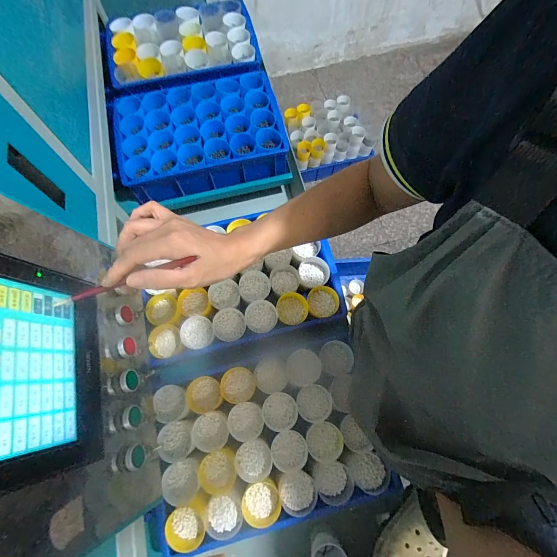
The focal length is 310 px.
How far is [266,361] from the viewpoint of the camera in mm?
587

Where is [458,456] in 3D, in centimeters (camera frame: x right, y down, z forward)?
(19.8, 19.5, 33.8)

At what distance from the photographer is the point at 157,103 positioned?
76.4cm

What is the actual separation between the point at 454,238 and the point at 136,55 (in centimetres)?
94.5

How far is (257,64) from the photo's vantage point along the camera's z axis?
0.837 m

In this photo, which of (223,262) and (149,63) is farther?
(149,63)

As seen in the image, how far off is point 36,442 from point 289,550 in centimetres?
61.6

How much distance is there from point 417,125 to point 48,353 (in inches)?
15.51

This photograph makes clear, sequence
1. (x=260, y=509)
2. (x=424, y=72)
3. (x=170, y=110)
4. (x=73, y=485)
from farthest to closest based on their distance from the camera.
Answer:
(x=424, y=72) > (x=170, y=110) > (x=260, y=509) > (x=73, y=485)

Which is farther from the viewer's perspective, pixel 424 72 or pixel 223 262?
pixel 424 72

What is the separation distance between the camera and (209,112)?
772 mm

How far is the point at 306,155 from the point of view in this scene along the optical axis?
1.337 meters

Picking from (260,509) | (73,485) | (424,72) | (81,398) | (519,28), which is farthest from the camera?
(424,72)

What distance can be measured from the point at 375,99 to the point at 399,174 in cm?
166.3

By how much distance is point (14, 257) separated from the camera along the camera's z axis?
29.8 centimetres

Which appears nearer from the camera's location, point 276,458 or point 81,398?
point 81,398

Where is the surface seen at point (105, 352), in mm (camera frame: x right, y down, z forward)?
(-220, 95, 392)

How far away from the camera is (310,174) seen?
1.475 m

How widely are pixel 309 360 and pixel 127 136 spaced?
674mm

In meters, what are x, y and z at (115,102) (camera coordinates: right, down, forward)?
(-0.403, -0.435, 0.761)

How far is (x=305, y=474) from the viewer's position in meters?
0.524

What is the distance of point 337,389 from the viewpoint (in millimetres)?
567

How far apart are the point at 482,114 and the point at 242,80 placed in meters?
0.740
